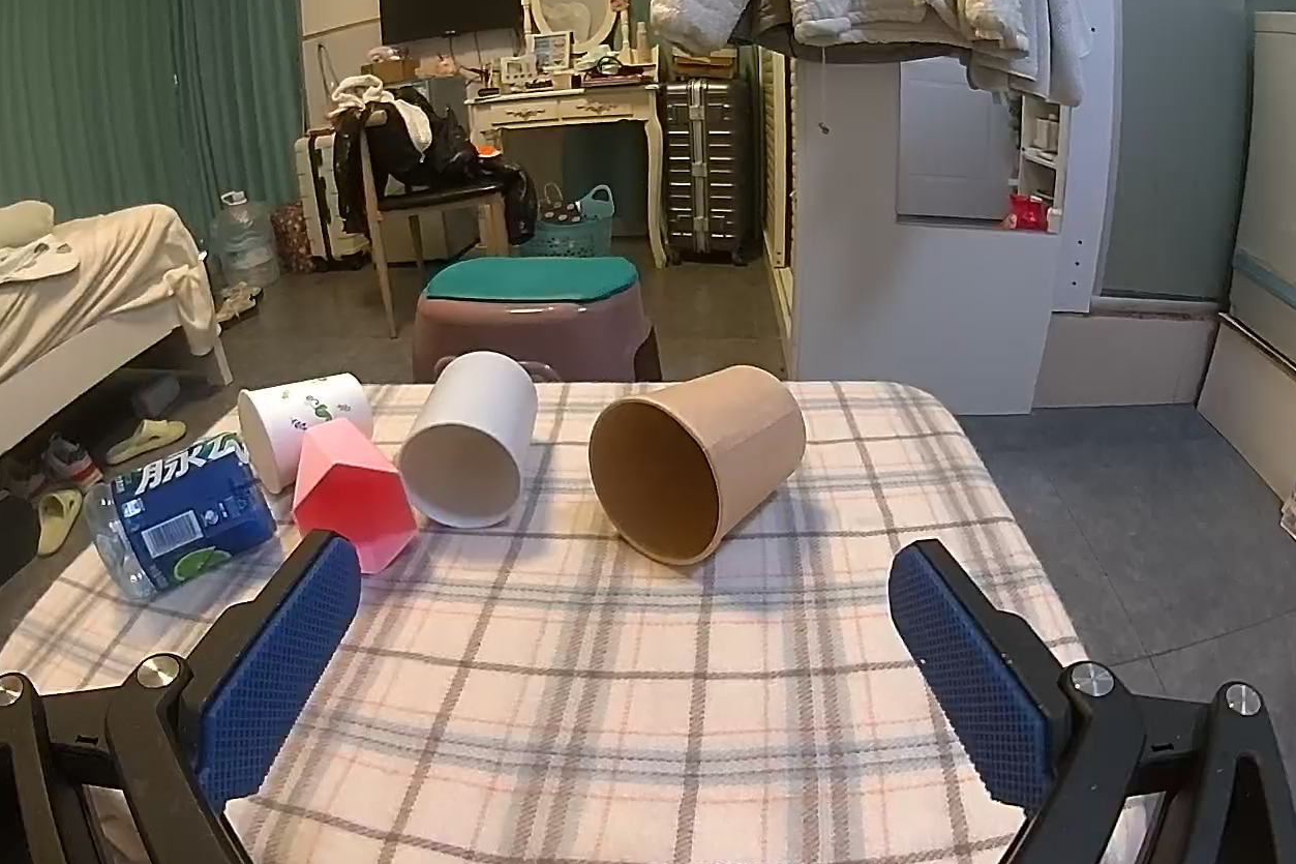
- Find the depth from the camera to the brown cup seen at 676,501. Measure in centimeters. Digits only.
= 35.0
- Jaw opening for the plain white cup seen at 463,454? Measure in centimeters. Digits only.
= 6.4
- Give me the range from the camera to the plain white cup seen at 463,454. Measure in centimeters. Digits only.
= 32.8
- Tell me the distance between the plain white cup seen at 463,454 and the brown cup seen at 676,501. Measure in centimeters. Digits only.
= 12.0
